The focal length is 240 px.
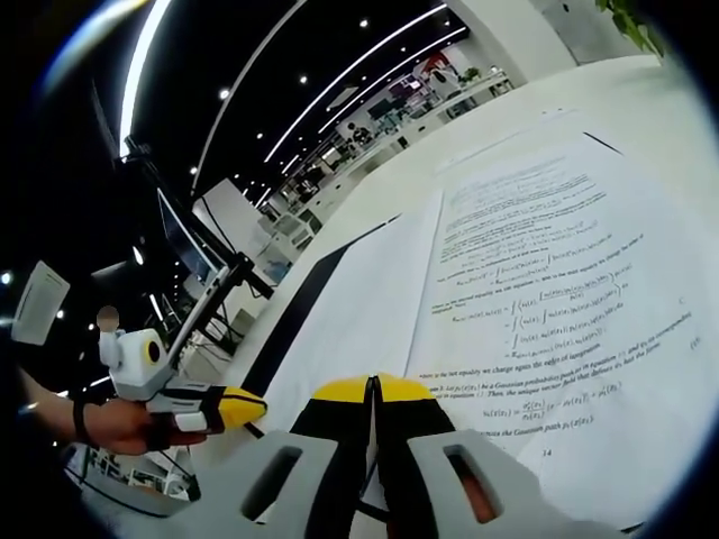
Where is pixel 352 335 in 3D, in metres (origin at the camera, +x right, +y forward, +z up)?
(-0.013, 0.189, -0.049)

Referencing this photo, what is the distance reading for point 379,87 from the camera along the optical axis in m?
4.74

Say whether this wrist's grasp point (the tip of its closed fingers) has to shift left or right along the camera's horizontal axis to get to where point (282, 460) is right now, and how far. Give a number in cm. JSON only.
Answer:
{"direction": "left", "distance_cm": 2.7}

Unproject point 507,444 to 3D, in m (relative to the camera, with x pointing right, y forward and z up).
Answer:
(0.050, 0.058, -0.060)

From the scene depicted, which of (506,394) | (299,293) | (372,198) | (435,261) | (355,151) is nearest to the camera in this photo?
(506,394)

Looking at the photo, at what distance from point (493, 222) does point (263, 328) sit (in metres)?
0.42

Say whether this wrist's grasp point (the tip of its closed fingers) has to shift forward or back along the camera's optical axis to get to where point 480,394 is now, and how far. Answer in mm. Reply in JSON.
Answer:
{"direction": "back", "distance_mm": 44}

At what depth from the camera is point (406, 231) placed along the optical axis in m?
0.26

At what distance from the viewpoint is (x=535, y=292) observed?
95mm

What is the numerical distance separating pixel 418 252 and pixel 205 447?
42.3 centimetres

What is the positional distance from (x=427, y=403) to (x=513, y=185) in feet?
0.61

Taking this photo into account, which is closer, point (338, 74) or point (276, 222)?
point (276, 222)

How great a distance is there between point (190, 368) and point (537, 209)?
5.913ft

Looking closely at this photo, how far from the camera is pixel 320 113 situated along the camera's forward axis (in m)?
4.95

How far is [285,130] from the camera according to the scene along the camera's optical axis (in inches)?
178.78

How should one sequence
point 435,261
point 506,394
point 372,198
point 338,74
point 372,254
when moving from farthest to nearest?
point 338,74 → point 372,198 → point 372,254 → point 435,261 → point 506,394

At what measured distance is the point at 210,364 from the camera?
122.8cm

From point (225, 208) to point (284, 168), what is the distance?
198.7cm

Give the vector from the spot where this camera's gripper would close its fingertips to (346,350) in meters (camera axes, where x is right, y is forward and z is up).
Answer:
(-0.021, 0.053, 0.003)

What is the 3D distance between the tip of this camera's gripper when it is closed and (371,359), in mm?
25

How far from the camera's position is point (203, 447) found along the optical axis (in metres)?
0.24

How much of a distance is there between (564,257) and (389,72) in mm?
6978

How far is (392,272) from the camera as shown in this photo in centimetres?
21.7

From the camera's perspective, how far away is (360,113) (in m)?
4.90

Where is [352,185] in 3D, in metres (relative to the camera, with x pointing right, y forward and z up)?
(-0.177, 2.488, 0.987)

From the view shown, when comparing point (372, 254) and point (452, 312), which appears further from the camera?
point (372, 254)
